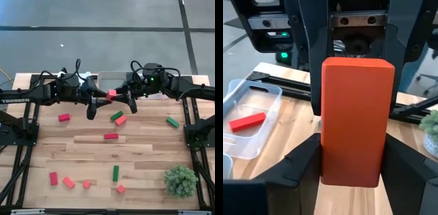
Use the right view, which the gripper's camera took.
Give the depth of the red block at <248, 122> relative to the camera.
~49.7 cm.
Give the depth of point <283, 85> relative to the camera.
~66.7 cm.
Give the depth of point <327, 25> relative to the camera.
~12.6 cm.
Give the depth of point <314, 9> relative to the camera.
~12.2 cm.
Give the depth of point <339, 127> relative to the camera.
~8.7 cm.
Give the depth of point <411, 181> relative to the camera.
~6.8 cm.
